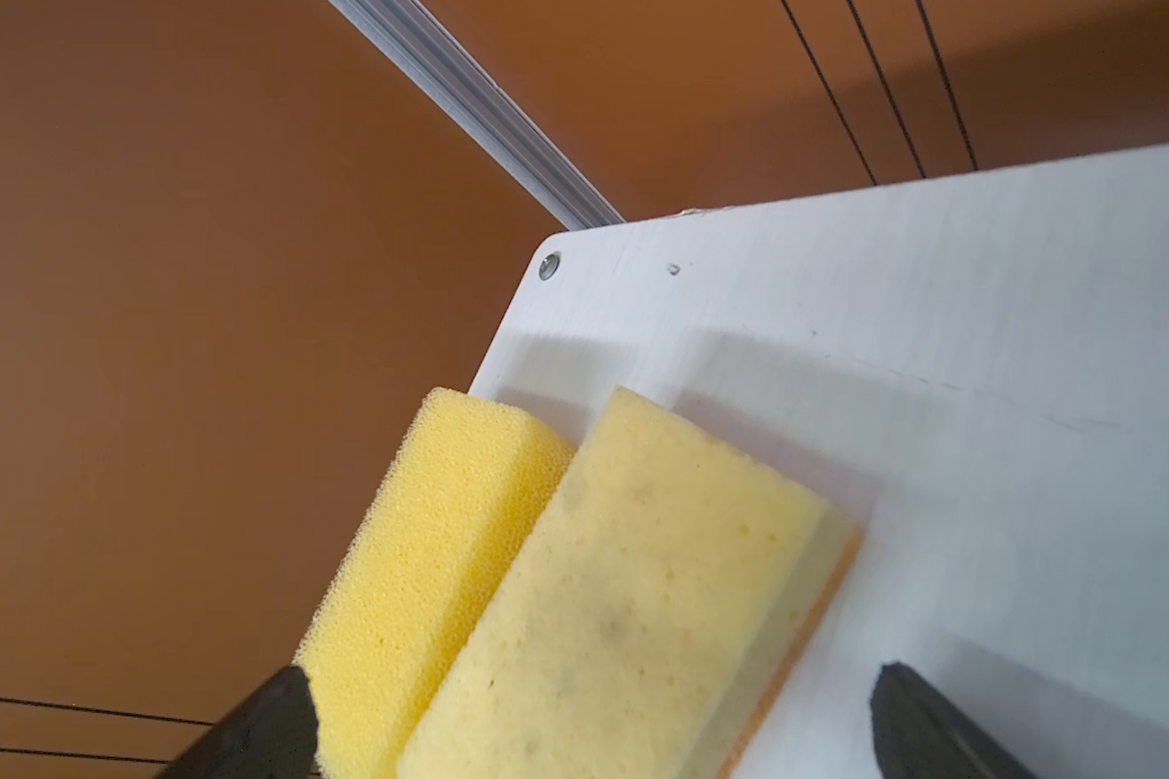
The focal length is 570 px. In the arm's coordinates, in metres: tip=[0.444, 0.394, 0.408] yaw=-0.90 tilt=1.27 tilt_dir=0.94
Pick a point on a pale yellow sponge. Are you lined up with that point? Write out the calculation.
Pale yellow sponge: at (478, 465)
Going straight down, the gripper lands at: (671, 718)
Offset right in the picture ≈ -0.060 m
Offset up in the picture ≈ 0.073 m
Picture right, in the arm's axes = (cos(yaw), sin(yaw)) = (cos(-0.90), sin(-0.90)) = (0.622, -0.783)
Picture up, in the arm's axes = (-sin(yaw), cos(yaw)) = (0.783, 0.622)
Move = offset right × picture right + offset up × picture up = -0.060 × (0.622, -0.783) + 0.073 × (0.783, 0.622) = (0.020, 0.092) m
Goal = tip + move = (0.444, 0.394) + (0.020, 0.092) = (0.464, 0.486) m
Distance to move = √(0.020² + 0.092²) = 0.094 m
Lined up (within 0.02 m)? 0.094 ≥ 0.02, so no
